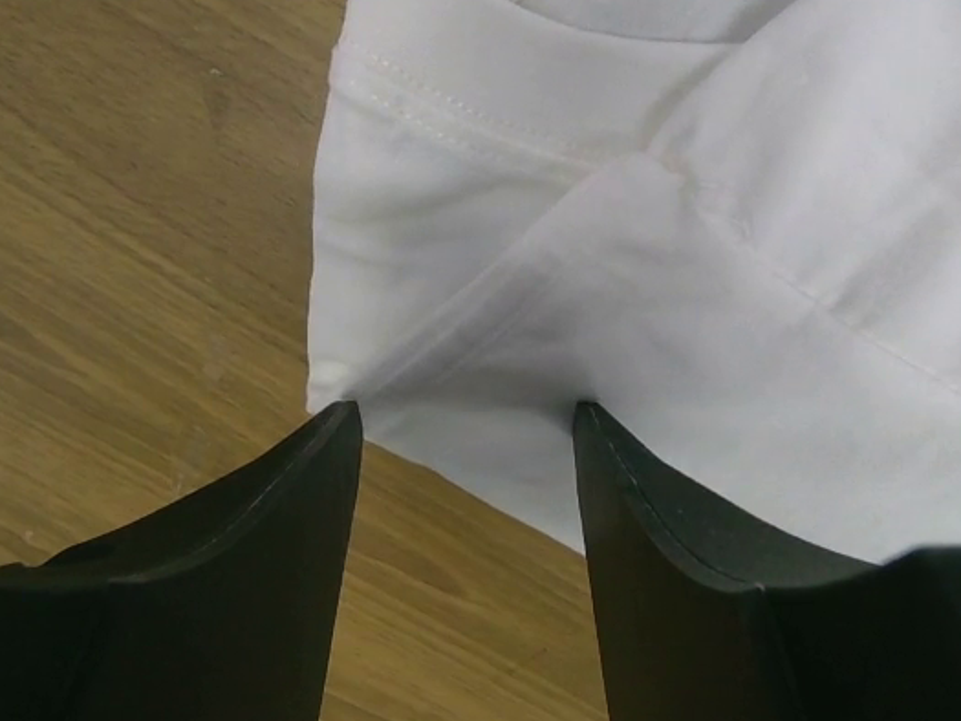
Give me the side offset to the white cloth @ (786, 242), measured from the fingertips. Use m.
0.058 metres to the right
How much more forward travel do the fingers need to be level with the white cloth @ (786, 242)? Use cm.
1.2 centimetres
